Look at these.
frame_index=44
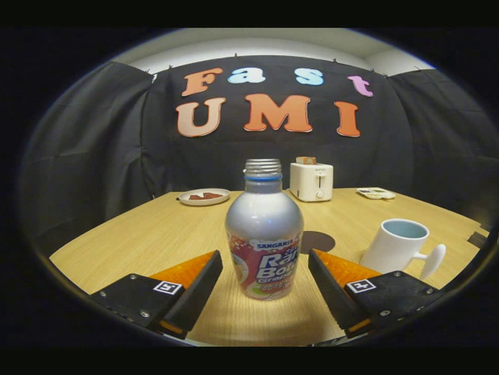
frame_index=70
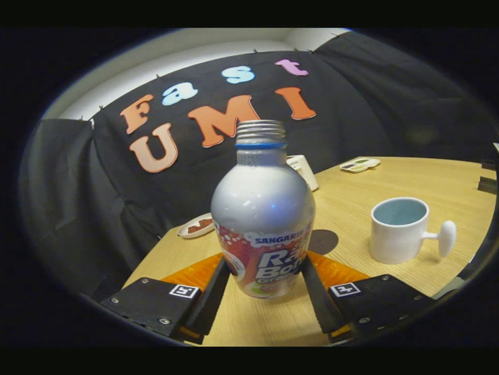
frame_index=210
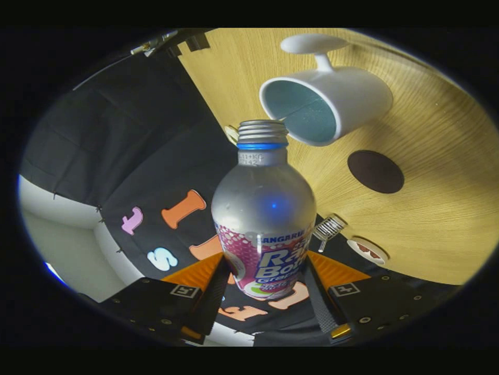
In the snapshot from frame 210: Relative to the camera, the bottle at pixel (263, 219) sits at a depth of 84 millimetres.
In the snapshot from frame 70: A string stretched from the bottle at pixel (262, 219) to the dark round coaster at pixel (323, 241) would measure 237 millimetres.
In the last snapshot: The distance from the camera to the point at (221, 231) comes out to 98 millimetres.
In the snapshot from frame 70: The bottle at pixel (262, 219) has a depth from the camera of 83 millimetres.
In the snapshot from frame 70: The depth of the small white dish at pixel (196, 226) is 617 millimetres.
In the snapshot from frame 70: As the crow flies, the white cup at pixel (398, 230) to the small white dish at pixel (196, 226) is 626 millimetres.
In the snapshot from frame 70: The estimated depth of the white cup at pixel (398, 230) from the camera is 121 millimetres.
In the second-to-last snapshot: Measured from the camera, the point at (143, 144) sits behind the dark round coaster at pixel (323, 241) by 477 millimetres.
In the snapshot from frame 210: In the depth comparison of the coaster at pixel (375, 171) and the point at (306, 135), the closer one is the point at (306, 135).
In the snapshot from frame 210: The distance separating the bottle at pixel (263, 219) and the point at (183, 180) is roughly 808 millimetres.
